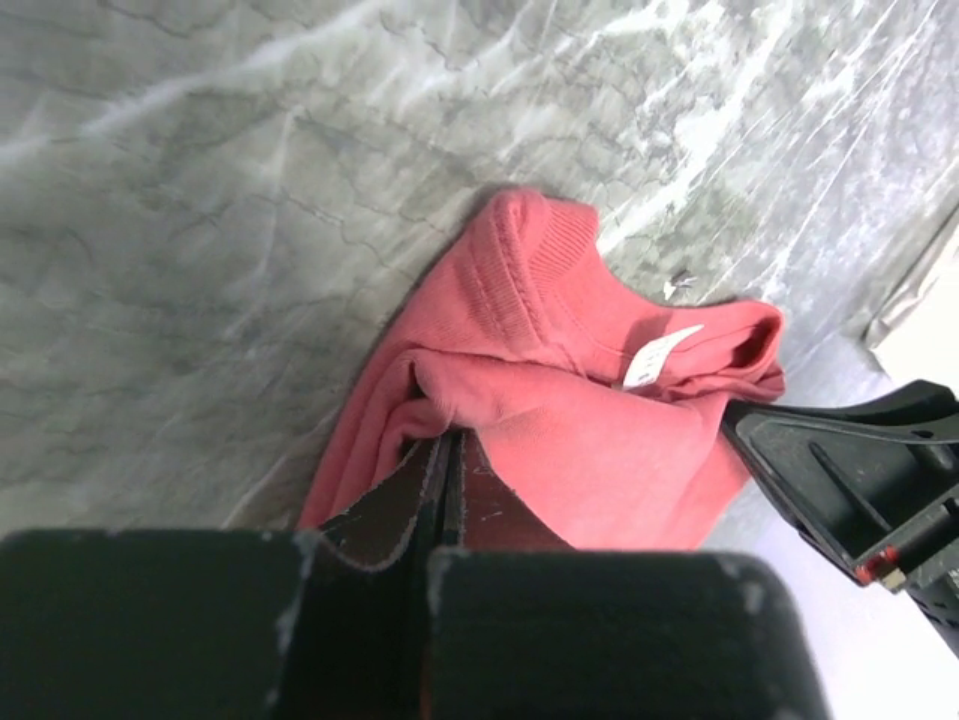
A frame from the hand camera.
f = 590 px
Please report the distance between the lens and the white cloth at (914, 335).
~0.482 meters
